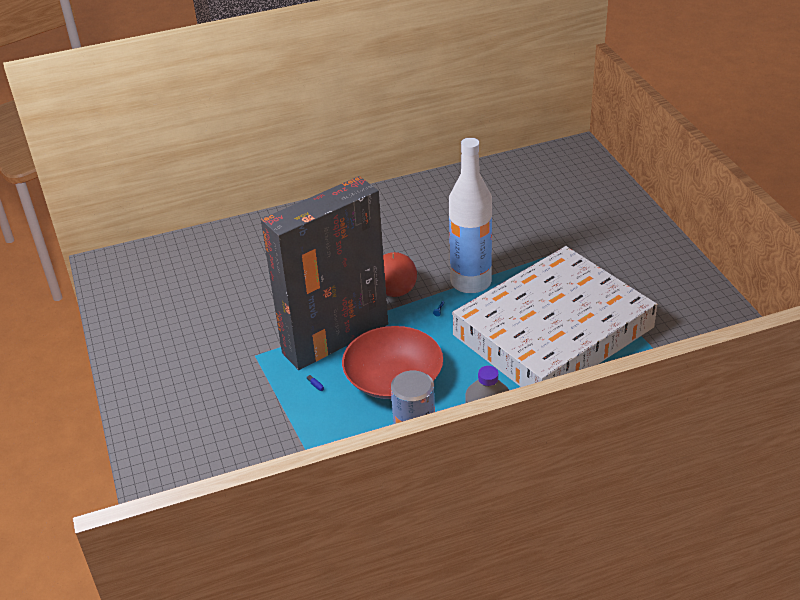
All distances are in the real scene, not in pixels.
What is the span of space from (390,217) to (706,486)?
3.227 feet

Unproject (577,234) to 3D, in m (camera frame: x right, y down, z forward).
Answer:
(0.345, -0.127, 2.153)

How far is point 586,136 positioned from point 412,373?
0.936 m

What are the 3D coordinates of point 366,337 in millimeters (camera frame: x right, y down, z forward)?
(-58, 65, 1904)

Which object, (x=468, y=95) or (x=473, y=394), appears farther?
(x=468, y=95)

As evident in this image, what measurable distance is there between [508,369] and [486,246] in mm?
248

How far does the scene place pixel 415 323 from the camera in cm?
197.7

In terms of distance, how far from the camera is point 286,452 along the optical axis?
1759 mm

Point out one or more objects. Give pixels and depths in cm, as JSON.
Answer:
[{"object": "bottle", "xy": [470, 225], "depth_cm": 193.3}, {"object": "bowl", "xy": [389, 358], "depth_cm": 190.5}]

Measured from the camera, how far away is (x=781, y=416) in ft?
4.560

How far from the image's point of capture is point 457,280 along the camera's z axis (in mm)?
2027

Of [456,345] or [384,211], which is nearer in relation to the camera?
[456,345]

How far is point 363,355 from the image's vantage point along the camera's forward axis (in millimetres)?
1897

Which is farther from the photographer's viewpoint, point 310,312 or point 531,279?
point 531,279

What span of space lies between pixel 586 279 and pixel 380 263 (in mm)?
373

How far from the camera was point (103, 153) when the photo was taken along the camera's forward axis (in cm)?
206.8

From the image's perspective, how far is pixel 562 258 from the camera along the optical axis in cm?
201.0

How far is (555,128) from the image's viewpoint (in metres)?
2.395
